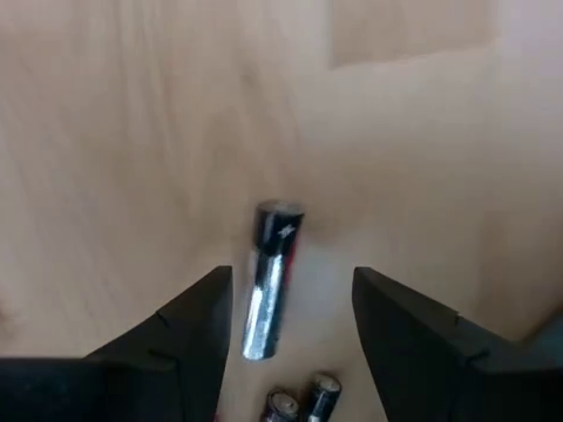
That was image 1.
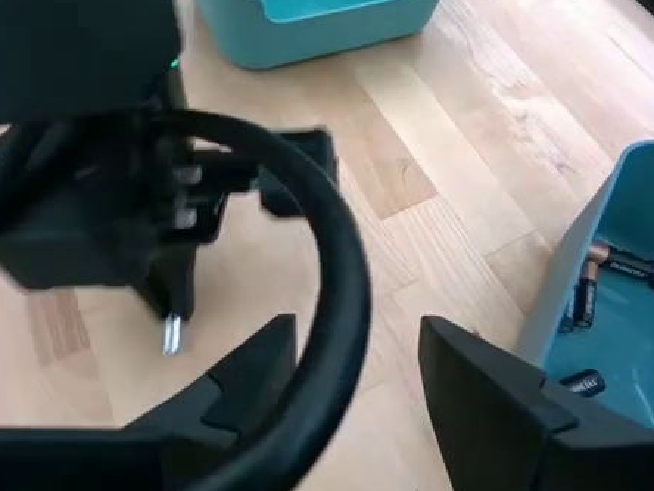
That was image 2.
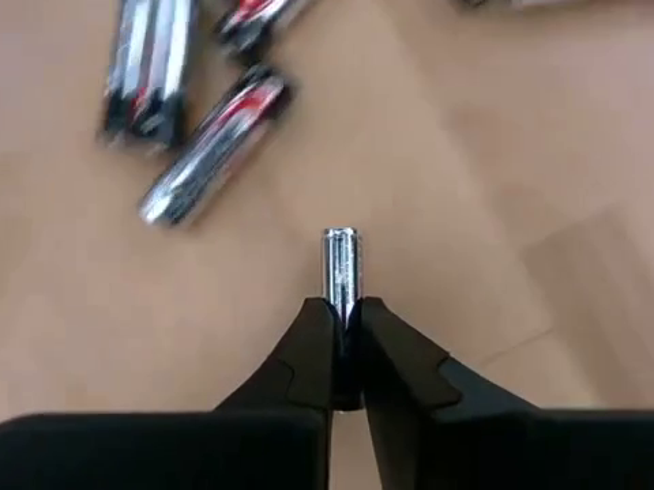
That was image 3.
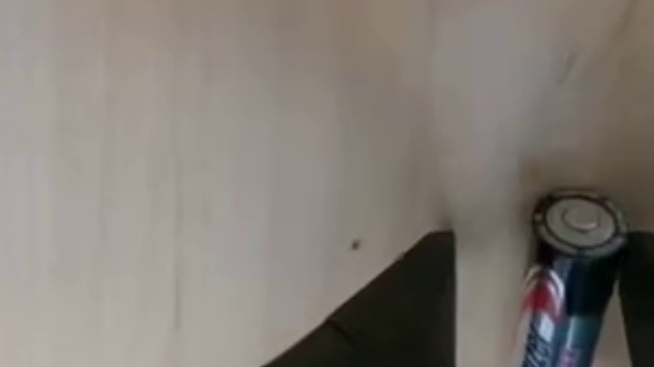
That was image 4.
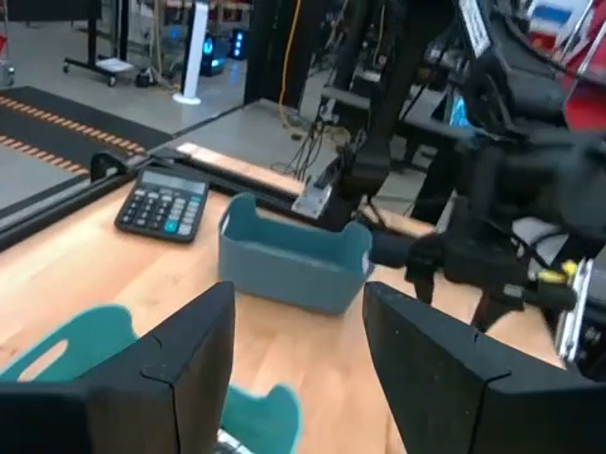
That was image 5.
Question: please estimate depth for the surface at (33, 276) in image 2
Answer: ~156 mm

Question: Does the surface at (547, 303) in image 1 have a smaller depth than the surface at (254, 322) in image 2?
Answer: yes

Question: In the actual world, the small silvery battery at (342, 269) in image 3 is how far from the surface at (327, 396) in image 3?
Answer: ~46 mm

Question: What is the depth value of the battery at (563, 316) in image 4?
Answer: ~105 mm

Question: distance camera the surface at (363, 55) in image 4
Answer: ~88 mm

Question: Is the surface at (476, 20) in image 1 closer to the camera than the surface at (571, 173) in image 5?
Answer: yes

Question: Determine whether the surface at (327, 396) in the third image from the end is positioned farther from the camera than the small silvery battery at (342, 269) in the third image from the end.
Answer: no

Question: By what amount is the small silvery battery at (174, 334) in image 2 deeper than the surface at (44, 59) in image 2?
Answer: ~164 mm

